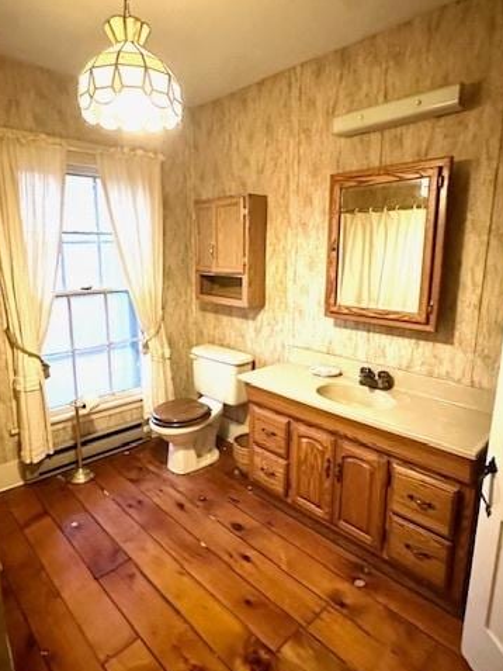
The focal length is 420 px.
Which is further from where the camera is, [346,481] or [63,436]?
[63,436]

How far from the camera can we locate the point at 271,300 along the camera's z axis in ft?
9.67

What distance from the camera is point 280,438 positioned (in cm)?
241

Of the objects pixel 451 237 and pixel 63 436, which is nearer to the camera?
pixel 451 237

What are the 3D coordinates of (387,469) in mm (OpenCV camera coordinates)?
(634, 627, 1913)

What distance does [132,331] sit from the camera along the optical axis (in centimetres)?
333

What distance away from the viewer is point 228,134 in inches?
121

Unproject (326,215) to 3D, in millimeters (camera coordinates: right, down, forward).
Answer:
(453, -714, 2541)

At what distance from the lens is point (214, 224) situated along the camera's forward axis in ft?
10.0

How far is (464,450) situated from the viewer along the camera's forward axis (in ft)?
5.31

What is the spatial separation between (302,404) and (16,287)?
185cm

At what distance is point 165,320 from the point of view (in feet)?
11.2

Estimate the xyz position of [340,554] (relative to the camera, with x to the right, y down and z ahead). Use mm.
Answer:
(472, 1163, 2147)

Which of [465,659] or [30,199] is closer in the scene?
[465,659]

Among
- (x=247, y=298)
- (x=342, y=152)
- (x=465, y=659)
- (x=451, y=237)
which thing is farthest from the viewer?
(x=247, y=298)

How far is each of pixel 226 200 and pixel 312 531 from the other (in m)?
2.20

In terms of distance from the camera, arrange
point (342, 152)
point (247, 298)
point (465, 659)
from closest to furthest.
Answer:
point (465, 659)
point (342, 152)
point (247, 298)

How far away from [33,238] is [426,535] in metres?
2.69

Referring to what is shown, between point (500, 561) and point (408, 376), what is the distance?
3.33 ft

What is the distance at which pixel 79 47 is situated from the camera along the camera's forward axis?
7.72 feet

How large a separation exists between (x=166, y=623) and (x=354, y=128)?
257 centimetres

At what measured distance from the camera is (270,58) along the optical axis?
8.20ft

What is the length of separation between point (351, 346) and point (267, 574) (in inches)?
52.3
